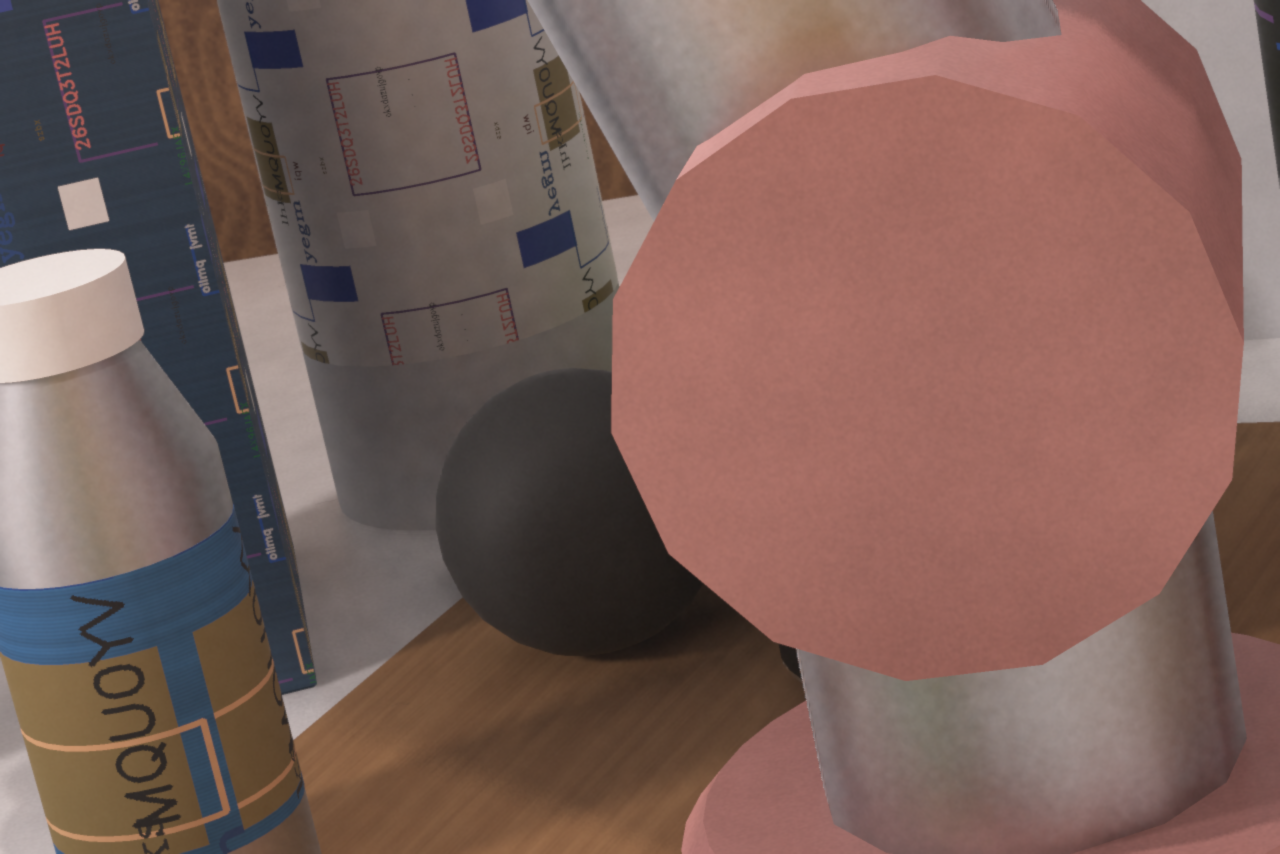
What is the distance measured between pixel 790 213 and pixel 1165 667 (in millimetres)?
87

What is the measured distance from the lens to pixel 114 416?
51.0 centimetres

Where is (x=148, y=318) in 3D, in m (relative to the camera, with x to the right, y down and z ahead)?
(-0.096, -0.021, 0.608)

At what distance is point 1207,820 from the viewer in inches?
16.75

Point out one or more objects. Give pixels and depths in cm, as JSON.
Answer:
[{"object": "ball", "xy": [555, 522], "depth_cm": 58.9}]

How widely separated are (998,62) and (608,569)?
21.9 centimetres

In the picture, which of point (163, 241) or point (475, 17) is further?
point (475, 17)

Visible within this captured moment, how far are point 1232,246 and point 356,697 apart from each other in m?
0.266

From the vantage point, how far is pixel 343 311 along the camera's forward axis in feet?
2.301

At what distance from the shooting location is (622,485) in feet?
1.937

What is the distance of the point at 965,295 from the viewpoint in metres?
0.386

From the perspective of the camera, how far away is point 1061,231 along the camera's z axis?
15.01 inches

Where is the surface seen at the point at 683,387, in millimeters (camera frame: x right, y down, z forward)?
(6, -5, 397)

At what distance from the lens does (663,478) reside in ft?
1.318

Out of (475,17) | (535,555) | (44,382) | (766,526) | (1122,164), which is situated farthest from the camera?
(475,17)

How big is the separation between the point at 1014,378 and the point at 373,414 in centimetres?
33.7

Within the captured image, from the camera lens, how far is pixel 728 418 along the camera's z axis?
1.303 ft

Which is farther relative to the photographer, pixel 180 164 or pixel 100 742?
pixel 180 164
